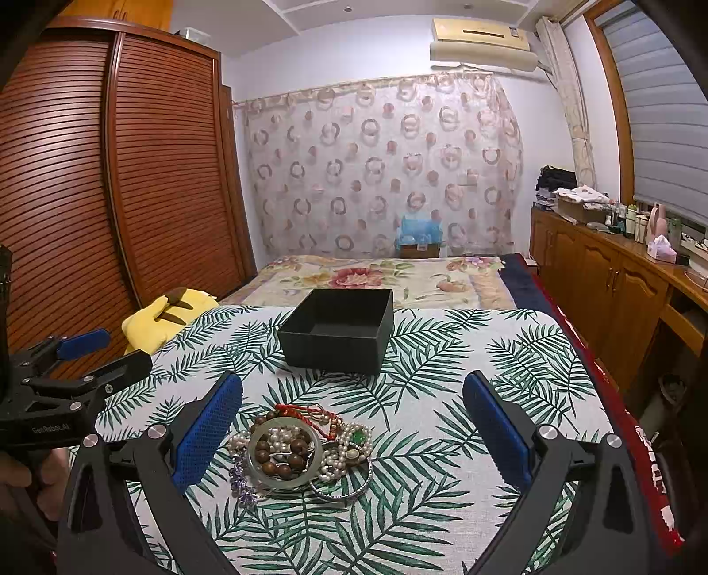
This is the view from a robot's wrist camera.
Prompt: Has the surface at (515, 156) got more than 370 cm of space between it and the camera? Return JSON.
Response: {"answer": false}

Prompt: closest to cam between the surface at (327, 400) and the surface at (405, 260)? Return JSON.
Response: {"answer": "surface at (327, 400)"}

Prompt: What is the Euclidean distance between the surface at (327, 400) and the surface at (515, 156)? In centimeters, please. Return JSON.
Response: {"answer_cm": 225.9}

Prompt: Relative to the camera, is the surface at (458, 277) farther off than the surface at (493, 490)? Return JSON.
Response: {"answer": true}

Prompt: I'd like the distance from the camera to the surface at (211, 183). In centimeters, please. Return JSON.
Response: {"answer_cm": 116.0}

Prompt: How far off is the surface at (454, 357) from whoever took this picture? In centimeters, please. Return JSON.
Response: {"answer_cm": 32.8}

